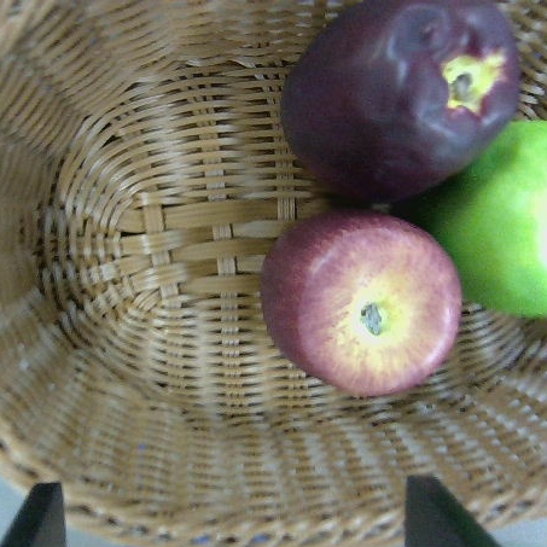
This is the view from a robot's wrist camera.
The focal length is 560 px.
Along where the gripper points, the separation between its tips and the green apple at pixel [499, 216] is 5.3 cm.
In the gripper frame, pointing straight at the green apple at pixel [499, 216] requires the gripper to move up.
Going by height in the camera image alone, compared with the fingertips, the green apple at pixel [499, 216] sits higher.
